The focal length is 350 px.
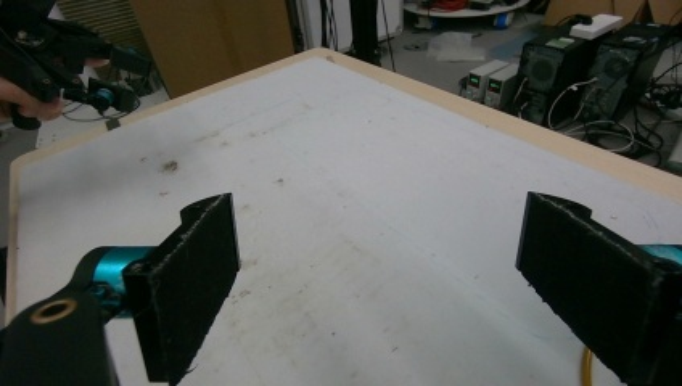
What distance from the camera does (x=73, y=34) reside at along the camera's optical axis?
1.202ft

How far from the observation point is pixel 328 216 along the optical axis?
1.127ft

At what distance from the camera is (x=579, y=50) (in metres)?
1.318

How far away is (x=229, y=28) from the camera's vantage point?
1741mm

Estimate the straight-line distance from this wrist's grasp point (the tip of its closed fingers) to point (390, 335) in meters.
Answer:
0.166

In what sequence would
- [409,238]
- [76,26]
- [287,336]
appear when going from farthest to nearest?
[76,26]
[409,238]
[287,336]

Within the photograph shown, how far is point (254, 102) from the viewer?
56.3 cm

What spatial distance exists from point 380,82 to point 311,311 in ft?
1.337

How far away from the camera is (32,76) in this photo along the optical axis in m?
0.309

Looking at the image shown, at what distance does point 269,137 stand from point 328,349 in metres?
0.307

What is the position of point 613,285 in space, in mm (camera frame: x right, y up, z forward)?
(53, -18, 67)

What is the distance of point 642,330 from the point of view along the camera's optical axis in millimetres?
61

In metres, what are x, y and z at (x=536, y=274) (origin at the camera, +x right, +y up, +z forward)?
(0.051, -0.021, 0.091)

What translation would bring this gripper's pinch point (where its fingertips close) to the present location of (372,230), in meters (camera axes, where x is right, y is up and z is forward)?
(0.020, -0.029, 0.210)

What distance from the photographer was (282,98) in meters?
0.559

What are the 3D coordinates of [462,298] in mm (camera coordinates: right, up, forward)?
(91, -79, 262)

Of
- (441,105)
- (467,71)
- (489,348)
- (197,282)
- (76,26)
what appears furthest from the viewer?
(467,71)

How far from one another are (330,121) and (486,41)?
2.293 m

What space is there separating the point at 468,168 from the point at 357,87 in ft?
0.837

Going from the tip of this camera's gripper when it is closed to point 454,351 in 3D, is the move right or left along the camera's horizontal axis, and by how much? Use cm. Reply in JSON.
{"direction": "right", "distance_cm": 6.7}

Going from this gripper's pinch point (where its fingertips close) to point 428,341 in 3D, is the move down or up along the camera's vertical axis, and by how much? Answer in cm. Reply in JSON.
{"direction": "down", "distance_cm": 9.6}

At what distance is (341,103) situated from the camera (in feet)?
1.714

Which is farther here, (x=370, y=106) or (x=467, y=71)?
(x=467, y=71)

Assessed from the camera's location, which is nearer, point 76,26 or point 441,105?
point 76,26

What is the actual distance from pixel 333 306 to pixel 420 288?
6.9 cm

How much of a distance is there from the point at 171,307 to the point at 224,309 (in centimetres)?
23.0

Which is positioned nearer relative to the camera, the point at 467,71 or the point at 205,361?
the point at 205,361
